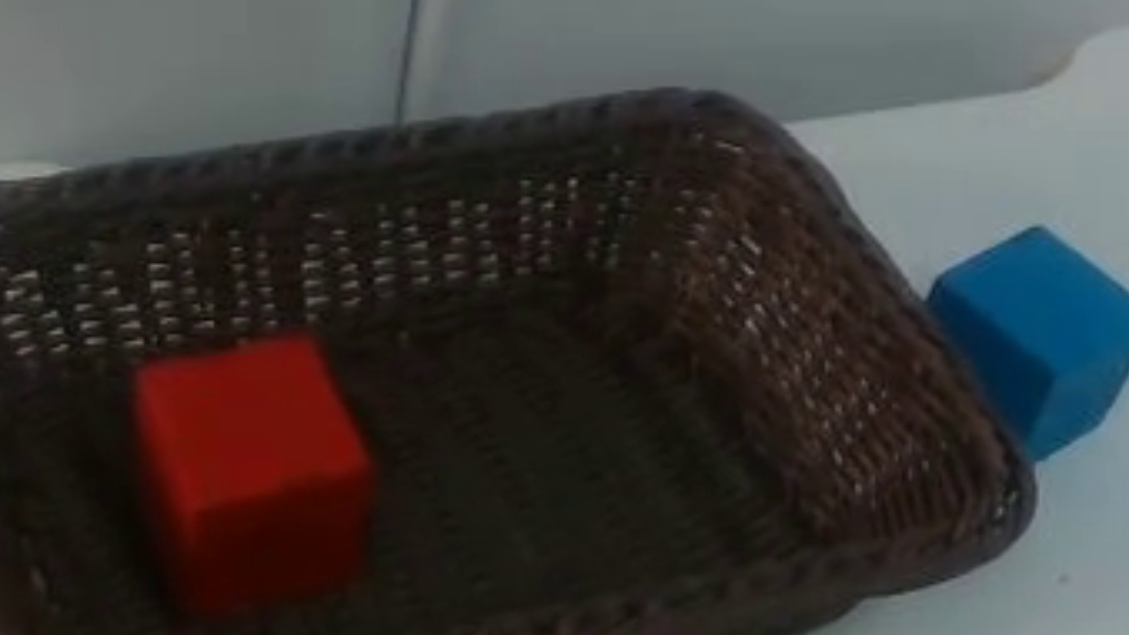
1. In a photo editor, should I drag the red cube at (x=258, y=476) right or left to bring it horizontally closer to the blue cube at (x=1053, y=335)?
Right.
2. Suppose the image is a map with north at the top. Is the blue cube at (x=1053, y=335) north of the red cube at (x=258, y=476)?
Yes.
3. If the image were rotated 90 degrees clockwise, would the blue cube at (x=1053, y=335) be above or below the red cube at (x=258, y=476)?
Below.
